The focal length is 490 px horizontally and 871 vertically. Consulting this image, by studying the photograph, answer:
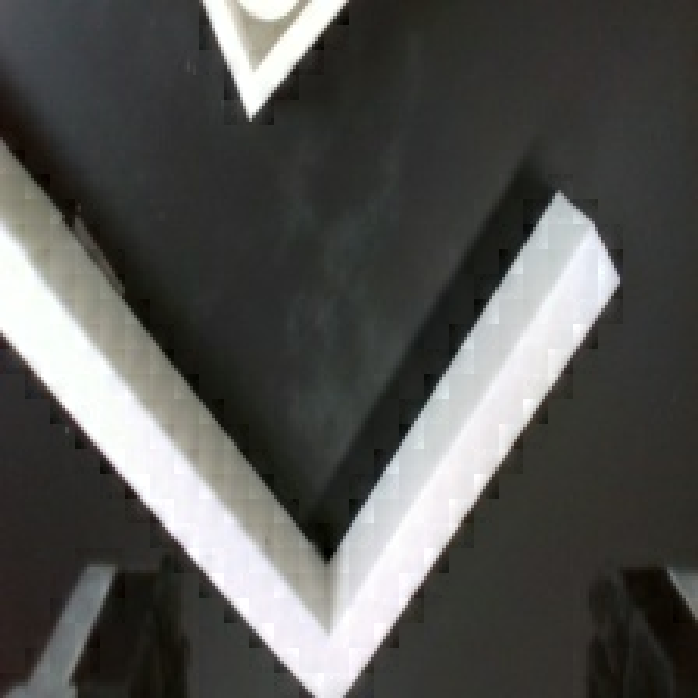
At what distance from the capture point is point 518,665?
0.276m

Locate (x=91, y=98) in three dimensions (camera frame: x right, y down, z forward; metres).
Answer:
(-0.102, -0.054, 0.192)

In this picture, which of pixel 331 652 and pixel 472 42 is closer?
pixel 472 42

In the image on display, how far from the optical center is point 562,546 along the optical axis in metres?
0.260

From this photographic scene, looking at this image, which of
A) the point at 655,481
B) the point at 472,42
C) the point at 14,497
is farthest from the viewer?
the point at 655,481

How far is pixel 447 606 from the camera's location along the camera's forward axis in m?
0.262

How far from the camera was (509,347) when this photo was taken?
0.202 metres

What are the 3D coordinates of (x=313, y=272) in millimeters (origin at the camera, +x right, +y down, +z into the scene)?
(-18, -17, 215)

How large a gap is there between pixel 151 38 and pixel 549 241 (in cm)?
16.6

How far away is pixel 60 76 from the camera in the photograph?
0.621 feet

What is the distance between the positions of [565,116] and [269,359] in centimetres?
14.1

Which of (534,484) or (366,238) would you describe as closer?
(366,238)

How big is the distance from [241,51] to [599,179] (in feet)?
0.511

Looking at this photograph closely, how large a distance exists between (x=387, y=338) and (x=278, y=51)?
0.294 feet

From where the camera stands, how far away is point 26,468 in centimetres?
22.3

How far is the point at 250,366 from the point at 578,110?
15.5 centimetres

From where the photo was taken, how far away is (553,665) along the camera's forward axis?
0.278 m

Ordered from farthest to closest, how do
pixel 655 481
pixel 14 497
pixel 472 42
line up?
pixel 655 481
pixel 14 497
pixel 472 42

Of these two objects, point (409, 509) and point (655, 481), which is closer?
point (409, 509)

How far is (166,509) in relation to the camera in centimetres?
20.5

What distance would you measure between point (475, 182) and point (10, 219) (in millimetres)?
182

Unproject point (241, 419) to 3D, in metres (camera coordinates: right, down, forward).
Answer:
(-0.052, 0.020, 0.226)

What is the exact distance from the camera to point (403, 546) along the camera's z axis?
21.9cm
